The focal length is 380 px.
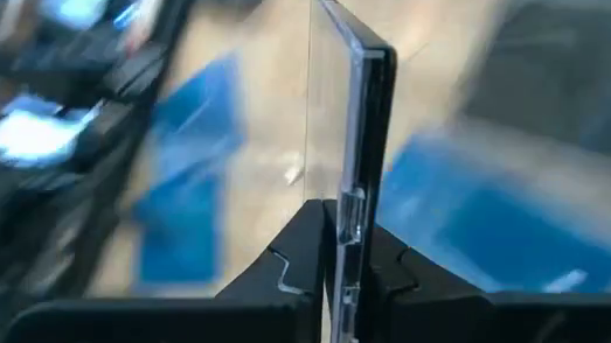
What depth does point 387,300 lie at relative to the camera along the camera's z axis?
0.07 metres

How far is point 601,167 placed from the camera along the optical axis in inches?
9.89

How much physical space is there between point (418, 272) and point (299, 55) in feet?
1.27

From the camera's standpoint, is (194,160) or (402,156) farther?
(194,160)

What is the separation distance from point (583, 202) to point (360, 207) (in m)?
0.26

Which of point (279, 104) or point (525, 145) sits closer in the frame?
point (525, 145)

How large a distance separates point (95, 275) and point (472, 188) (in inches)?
22.70

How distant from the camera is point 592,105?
0.26 meters

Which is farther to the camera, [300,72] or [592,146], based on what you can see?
[300,72]

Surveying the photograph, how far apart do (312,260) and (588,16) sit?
1.010 ft

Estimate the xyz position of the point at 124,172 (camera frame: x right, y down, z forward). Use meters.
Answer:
(-0.279, 0.001, 0.582)

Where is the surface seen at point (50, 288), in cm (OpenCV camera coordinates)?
(-37.6, 17.3, 55.8)

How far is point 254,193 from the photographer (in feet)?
1.42

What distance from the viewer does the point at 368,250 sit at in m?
0.07

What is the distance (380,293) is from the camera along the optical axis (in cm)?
6.7

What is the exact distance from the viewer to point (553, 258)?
10.17 inches

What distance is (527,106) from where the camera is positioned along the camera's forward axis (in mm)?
282
